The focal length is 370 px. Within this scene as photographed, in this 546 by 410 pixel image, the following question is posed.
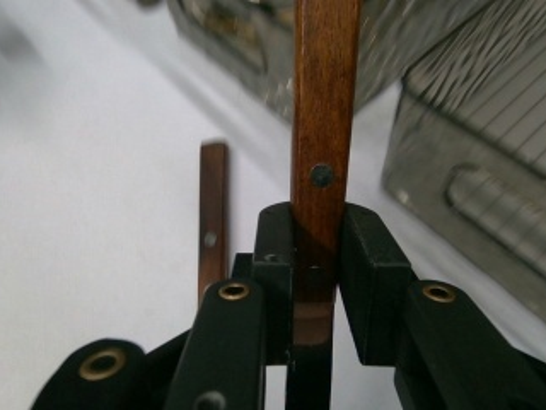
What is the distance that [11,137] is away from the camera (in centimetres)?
25.2

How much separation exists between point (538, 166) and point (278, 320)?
0.614ft

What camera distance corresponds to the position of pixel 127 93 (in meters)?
0.255

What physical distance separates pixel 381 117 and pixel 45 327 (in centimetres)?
21.5

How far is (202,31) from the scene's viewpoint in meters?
0.231

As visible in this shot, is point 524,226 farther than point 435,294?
Yes

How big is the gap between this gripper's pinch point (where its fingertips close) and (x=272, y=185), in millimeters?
97

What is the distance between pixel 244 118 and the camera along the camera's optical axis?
9.07 inches

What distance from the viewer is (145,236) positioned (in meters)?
0.204

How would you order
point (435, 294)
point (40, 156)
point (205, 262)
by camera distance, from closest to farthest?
point (435, 294) → point (205, 262) → point (40, 156)

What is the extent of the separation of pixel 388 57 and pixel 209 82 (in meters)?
0.116

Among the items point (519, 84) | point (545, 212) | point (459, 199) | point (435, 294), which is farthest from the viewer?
point (519, 84)

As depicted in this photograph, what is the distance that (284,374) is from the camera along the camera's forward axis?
0.540ft

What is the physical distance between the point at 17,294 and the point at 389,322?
20.6 cm

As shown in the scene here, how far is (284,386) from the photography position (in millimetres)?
162

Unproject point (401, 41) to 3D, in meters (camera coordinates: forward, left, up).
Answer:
(0.196, -0.069, 0.087)

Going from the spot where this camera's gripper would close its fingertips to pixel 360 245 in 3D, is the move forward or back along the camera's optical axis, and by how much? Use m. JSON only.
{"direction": "back", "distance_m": 0.035}

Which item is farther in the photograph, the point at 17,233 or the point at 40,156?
the point at 40,156

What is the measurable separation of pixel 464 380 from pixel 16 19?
40.1 cm

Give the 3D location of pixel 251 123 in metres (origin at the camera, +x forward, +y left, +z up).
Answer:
(0.228, 0.013, 0.050)

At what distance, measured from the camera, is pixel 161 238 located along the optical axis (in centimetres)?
20.2

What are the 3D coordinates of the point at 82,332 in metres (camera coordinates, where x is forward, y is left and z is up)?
(0.185, 0.095, -0.063)

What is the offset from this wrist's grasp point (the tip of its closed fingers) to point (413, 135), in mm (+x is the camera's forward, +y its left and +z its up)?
(32, -45, 34)

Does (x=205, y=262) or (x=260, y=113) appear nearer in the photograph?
(x=205, y=262)

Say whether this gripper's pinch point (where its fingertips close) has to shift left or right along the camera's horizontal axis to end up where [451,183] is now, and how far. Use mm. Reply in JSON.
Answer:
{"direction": "right", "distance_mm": 60}

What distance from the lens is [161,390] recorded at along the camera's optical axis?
0.198 feet

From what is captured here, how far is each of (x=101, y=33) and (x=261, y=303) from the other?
0.301m
